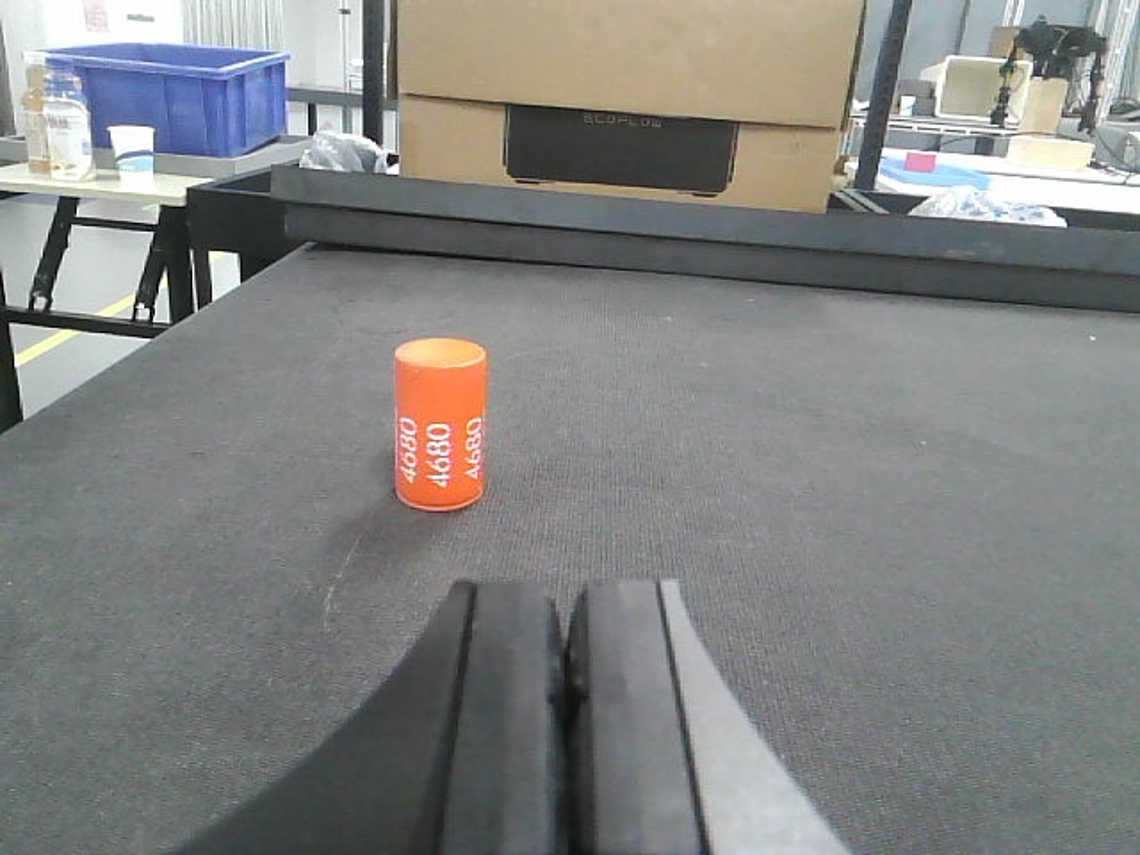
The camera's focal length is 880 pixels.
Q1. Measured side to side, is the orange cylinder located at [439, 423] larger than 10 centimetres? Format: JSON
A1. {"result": false}

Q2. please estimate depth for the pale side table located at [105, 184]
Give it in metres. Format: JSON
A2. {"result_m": 1.434}

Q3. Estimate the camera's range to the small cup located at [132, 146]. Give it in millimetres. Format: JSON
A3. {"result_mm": 1452}

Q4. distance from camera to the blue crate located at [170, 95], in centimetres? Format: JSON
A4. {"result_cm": 152.2}

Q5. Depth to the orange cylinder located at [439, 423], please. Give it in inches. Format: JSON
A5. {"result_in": 17.0}

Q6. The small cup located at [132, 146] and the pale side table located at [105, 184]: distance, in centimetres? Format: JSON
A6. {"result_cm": 7.6}

